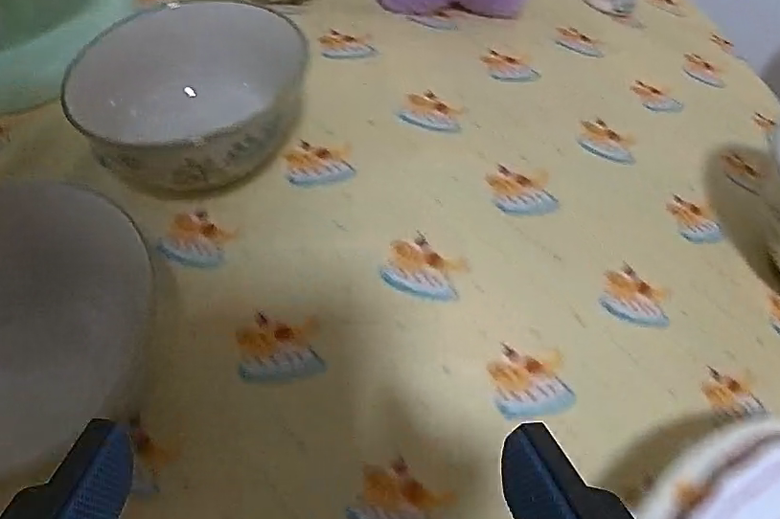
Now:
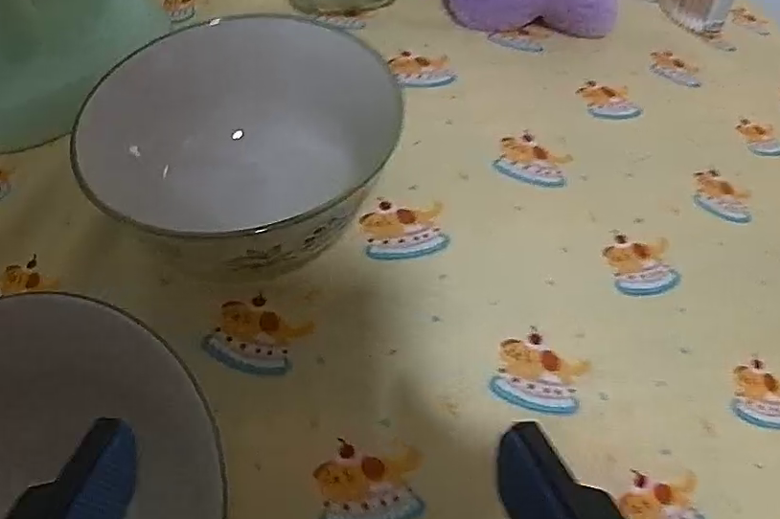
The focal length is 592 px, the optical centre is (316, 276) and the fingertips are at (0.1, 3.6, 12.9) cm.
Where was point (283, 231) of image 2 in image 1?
[212, 143]
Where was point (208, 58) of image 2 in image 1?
[169, 34]
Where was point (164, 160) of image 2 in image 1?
[133, 106]
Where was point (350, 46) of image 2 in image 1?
[279, 22]
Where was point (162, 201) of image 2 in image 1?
[132, 131]
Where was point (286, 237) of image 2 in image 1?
[214, 149]
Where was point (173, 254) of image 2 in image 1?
[135, 168]
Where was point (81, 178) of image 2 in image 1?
[71, 117]
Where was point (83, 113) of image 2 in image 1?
[70, 75]
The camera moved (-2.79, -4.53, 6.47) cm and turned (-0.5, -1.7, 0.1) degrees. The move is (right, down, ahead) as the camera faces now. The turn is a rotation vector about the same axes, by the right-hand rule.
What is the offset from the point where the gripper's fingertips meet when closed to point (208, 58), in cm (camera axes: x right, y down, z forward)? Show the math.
In image 1: (169, 34)
Lens distortion: too large to triangulate
Estimated depth ≈ 24.6 cm
Right of the camera ≈ -4.8 cm
Down from the camera ≈ -9.6 cm
Offset = (right, down, depth) - fingertips = (-4.8, -9.6, 24.6) - (0.1, 3.6, 12.9) = (-4.9, -13.2, 11.7) cm
Is that point where the fingertips would close? no
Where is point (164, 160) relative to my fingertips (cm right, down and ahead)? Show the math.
In image 1: (133, 106)
Lens distortion: too large to triangulate
Estimated depth ≈ 24.2 cm
Right of the camera ≈ -6.4 cm
Down from the camera ≈ -4.9 cm
Offset = (right, down, depth) - fingertips = (-6.4, -4.9, 24.2) - (0.1, 3.6, 12.9) = (-6.5, -8.5, 11.3) cm
Is that point where the fingertips would close? no
